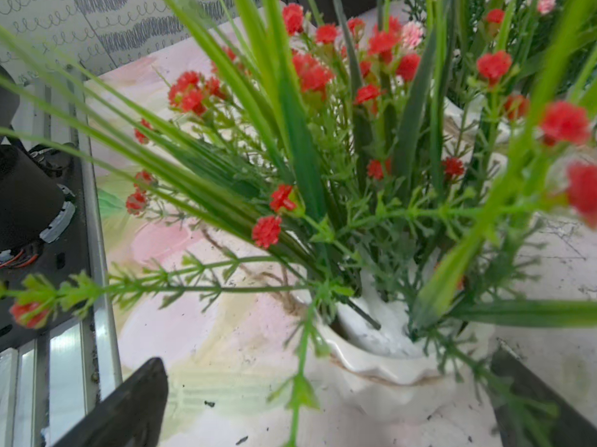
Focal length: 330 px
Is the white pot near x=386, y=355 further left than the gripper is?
No
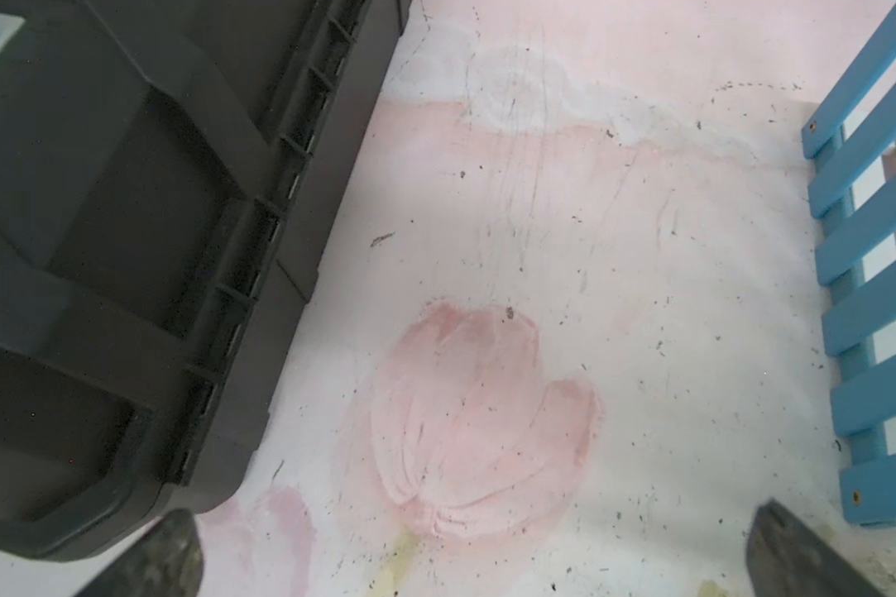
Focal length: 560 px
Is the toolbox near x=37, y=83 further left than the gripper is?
Yes
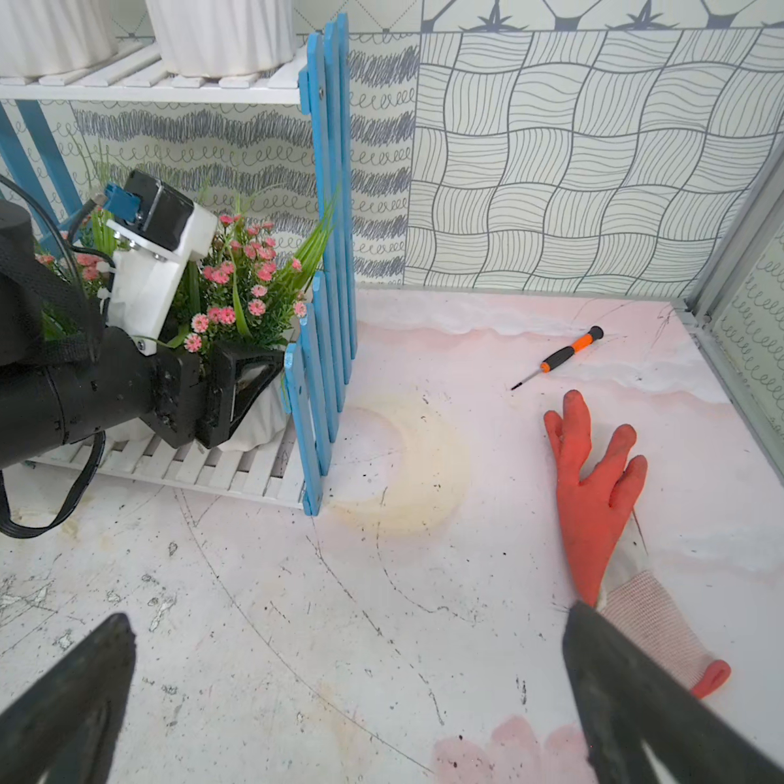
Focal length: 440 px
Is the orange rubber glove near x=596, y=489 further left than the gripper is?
No
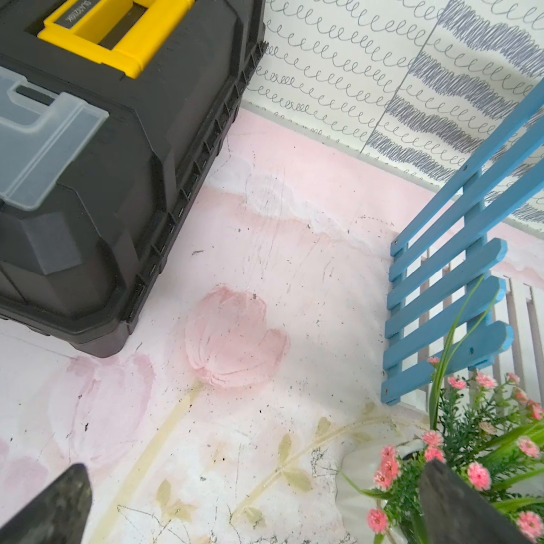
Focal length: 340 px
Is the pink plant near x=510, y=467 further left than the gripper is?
No
